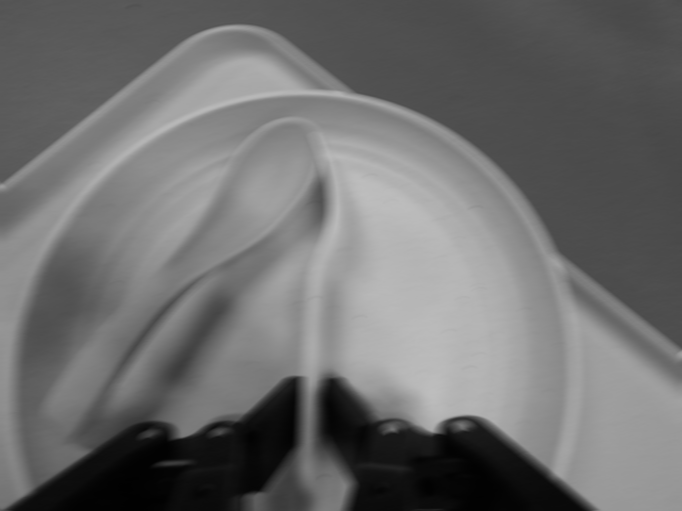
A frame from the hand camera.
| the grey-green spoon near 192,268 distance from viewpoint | 0.153 meters |
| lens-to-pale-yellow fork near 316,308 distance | 0.163 meters |
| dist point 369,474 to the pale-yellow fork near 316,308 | 0.078 meters |
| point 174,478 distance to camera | 0.100 meters |
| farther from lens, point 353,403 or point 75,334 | Point 75,334 |
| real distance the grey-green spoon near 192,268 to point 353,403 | 0.076 meters |
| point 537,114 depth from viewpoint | 0.200 meters |
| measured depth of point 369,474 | 0.092 meters |
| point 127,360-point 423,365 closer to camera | Point 127,360 |
